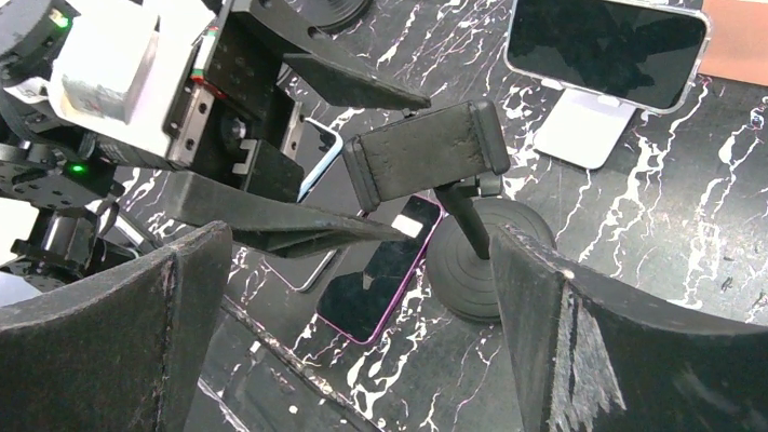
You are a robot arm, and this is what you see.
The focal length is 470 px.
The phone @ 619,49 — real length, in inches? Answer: About 5.8in.
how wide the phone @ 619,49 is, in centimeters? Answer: About 7.3cm.
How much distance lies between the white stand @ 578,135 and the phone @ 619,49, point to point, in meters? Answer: About 0.092m.
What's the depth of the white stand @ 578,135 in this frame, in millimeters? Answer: About 429mm.
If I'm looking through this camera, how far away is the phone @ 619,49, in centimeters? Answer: About 36.0cm.
